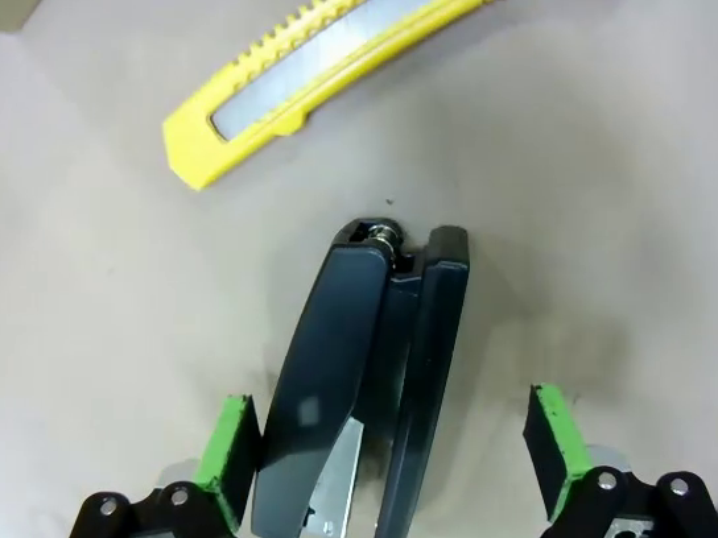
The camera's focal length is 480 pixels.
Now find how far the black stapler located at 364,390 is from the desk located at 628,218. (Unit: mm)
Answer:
91
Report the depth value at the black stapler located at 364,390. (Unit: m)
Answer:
0.123
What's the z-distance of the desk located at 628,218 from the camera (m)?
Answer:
0.125
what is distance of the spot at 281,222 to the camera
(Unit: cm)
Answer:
13.7
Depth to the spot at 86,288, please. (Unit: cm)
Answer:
15.3
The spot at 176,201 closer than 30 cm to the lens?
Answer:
yes
